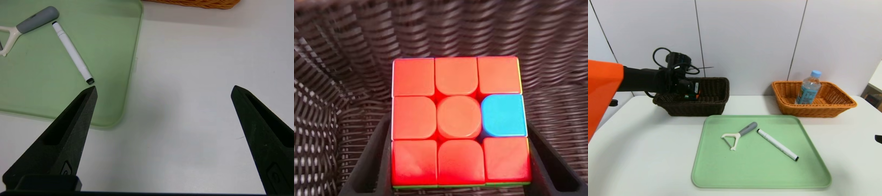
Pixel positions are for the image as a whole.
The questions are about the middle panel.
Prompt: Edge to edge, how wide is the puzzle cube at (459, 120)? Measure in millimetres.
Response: 20 mm.

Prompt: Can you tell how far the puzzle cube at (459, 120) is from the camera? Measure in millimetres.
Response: 107 mm.

